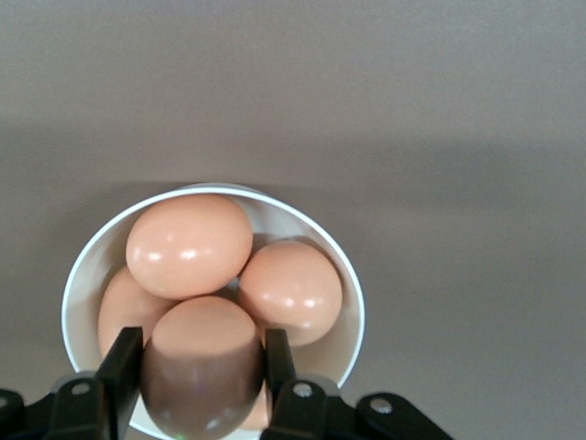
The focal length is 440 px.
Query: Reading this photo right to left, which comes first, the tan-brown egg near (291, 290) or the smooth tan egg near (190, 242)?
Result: the tan-brown egg
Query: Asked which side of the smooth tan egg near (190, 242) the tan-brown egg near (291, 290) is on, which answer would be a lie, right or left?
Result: left
